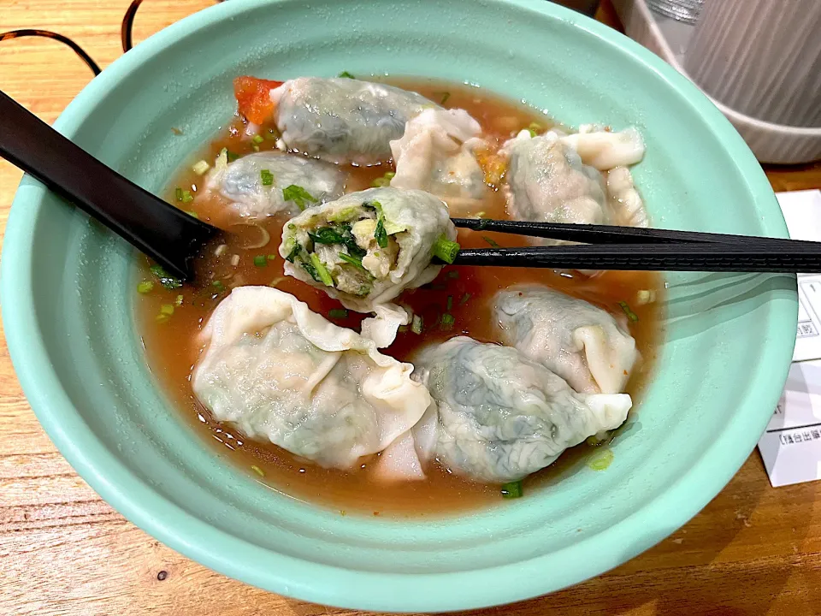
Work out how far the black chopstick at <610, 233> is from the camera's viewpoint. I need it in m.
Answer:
The depth is 0.216 m.
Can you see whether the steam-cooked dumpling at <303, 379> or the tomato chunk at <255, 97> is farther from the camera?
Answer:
the tomato chunk
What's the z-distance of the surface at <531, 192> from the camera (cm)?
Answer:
About 26.1 cm from the camera.
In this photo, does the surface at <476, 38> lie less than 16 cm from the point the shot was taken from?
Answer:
Nope.
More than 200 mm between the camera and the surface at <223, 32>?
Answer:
Yep.
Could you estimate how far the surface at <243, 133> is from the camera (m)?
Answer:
The depth is 0.279 m.
